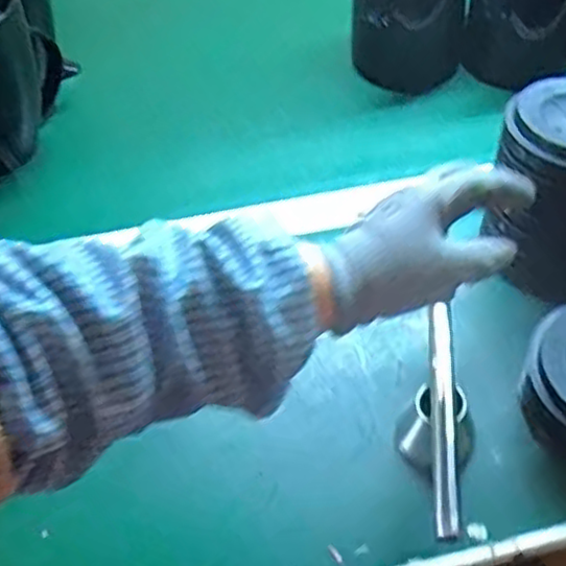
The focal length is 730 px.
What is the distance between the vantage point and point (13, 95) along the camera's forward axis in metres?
0.783

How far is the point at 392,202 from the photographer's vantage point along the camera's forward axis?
0.438 metres

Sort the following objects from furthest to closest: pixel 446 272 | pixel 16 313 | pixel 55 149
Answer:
pixel 55 149 → pixel 446 272 → pixel 16 313

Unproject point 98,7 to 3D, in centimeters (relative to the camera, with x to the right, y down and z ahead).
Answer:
(-23.3, -35.1, 95.1)

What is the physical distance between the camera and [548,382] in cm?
54.9

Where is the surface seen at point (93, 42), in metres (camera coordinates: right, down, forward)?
(-0.231, -0.297, 0.920)

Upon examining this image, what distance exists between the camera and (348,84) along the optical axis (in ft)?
2.788

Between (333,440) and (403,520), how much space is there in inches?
3.35

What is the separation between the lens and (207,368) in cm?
39.1

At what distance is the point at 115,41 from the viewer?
91.6cm

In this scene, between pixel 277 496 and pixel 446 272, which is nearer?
pixel 446 272

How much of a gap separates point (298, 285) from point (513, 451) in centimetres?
28.9

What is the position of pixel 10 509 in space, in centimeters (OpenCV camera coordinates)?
(-20.2, 16.9, 57.2)

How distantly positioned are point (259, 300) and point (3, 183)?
0.589 metres

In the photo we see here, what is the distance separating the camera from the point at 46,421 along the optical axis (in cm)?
34.9

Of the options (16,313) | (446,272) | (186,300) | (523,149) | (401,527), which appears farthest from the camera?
(523,149)

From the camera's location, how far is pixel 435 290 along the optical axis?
433mm

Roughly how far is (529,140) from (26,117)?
0.541 meters

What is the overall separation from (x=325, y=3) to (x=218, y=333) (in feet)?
2.099

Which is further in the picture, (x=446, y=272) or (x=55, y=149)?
(x=55, y=149)

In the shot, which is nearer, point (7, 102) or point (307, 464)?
point (307, 464)

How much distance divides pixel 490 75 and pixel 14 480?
69.4 cm

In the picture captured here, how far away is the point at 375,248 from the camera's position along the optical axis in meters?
0.423
